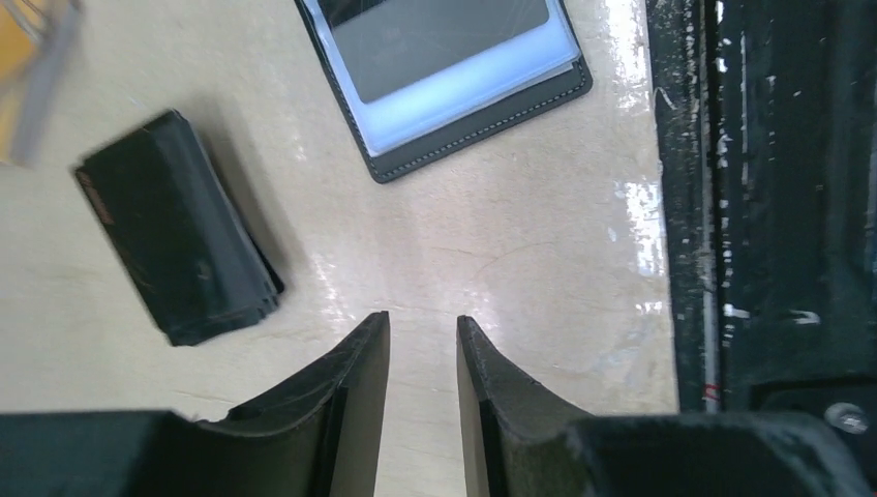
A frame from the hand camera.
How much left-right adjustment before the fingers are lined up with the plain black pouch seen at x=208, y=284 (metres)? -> Left 0.102 metres.
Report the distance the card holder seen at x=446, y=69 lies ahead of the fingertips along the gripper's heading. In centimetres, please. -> 9.9 centimetres.
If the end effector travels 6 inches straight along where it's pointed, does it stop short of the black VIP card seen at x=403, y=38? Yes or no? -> No.
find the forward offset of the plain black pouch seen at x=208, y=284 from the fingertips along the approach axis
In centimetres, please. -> 4.5 centimetres.
